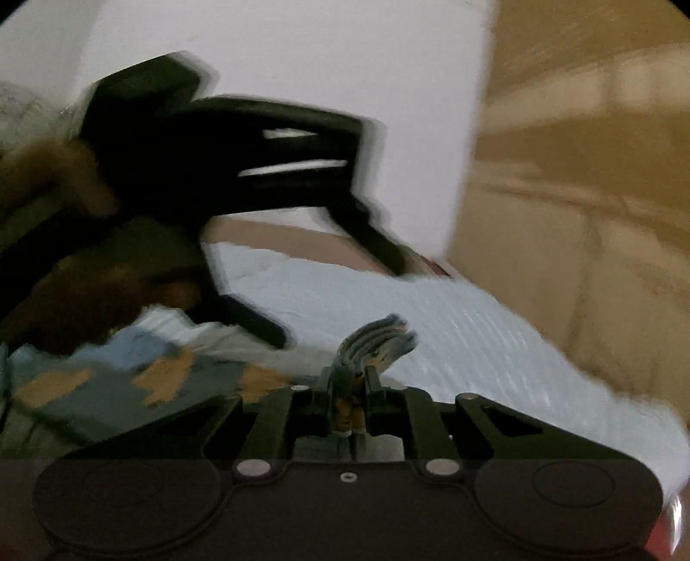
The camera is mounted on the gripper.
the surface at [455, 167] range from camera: 1.387 m
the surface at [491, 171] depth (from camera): 1.096 m
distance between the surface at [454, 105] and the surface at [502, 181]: 0.568 m
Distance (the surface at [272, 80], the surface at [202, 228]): 1.462 m
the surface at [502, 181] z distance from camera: 1.012 m
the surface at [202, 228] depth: 0.148 m
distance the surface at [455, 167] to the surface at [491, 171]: 0.323 m
